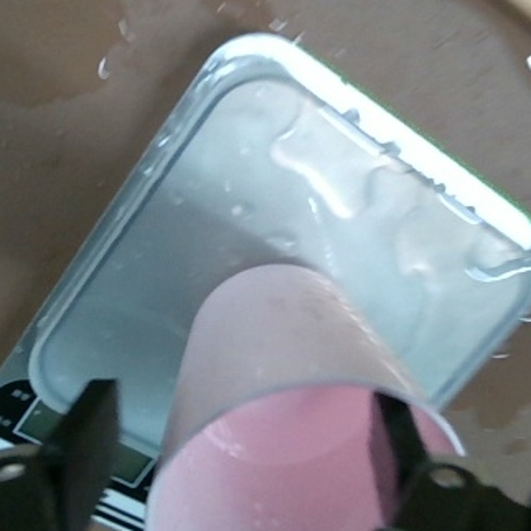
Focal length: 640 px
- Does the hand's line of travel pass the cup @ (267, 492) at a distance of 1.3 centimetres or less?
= No.
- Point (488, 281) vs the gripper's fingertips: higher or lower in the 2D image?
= Higher.
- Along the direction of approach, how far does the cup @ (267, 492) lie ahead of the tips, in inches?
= 0.8
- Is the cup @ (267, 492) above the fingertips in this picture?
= No.
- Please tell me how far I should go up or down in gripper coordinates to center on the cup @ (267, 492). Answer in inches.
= down 1.1
